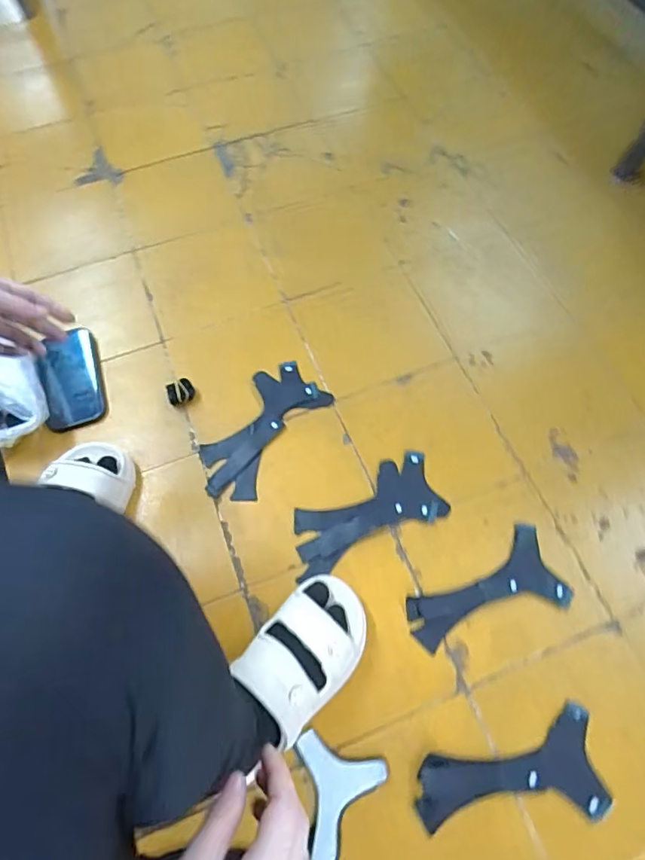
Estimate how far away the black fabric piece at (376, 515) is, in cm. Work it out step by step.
Endpoints: (298, 579), (450, 507)
True size: about 21.5 cm
Apparent size = sqrt((450 - 298)^2 + (579 - 507)^2) = 168 px
Focal length: about 520 px
Depth = focal length * true size / apparent size = 520 * 21.5 / 168 = 66.5 cm
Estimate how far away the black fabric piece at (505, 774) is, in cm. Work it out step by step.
Endpoints: (414, 808), (589, 759)
True size: about 19.0 cm
Apparent size = sqrt((589 - 414)^2 + (808 - 759)^2) = 182 px
Depth = focal length * true size / apparent size = 520 * 19.0 / 182 = 54.3 cm
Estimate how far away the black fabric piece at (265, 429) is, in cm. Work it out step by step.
Endpoints: (302, 378), (208, 495)
True size: about 20.9 cm
Apparent size = sqrt((302 - 208)^2 + (495 - 378)^2) = 150 px
Depth = focal length * true size / apparent size = 520 * 20.9 / 150 = 72.5 cm
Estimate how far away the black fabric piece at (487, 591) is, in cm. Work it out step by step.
Endpoints: (415, 639), (544, 562)
True size: about 18.1 cm
Apparent size = sqrt((544 - 415)^2 + (639 - 562)^2) = 150 px
Depth = focal length * true size / apparent size = 520 * 18.1 / 150 = 62.7 cm
